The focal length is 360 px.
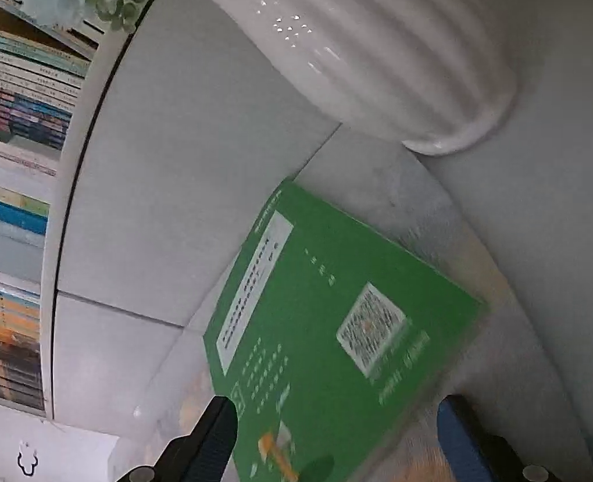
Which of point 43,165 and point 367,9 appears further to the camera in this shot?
point 43,165

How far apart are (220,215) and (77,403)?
0.52 m

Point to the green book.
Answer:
(331, 339)

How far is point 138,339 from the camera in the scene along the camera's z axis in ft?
1.39

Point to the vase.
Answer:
(347, 32)

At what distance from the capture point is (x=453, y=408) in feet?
0.31

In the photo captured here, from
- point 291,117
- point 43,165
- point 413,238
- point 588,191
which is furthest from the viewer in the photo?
point 43,165

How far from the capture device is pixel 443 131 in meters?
0.16

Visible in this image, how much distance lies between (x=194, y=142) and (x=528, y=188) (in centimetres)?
22.4

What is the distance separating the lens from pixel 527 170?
132 millimetres

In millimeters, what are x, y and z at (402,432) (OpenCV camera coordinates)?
(44, 80, 129)

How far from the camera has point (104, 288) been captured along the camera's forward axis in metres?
0.35

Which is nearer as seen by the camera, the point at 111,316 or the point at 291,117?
the point at 291,117

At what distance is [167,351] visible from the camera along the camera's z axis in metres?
0.45

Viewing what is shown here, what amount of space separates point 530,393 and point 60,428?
2010 mm

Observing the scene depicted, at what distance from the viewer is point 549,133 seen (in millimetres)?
128

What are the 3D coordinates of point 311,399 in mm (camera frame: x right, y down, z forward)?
(7, 86, 180)

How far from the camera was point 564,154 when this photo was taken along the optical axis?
118mm

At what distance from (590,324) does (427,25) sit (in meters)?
0.12
